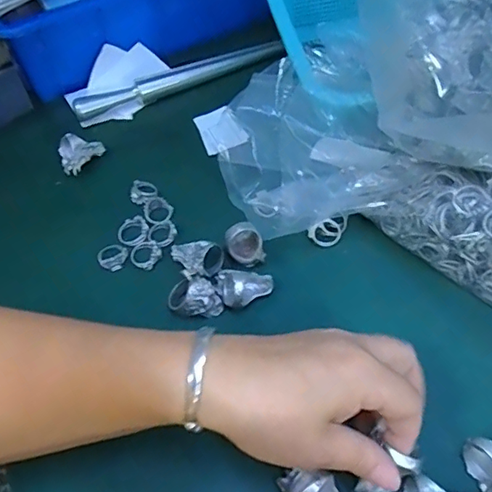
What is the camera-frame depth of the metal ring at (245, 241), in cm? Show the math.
Edges: (236, 223), (253, 266)
Real size across the line of sight ≈ 3.3 cm
Apparent size = √((253 - 236)² + (266 - 223)²) = 46 px
Focal length ≈ 510 px
Depth = focal length × real size / apparent size = 510 × 3.3 / 46 = 36.6 cm
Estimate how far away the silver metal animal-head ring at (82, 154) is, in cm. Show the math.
Edges: (57, 150), (106, 150)
Real size across the line of sight ≈ 4.1 cm
Apparent size = 106 - 57 = 49 px
Depth = focal length × real size / apparent size = 510 × 4.1 / 49 = 42.7 cm
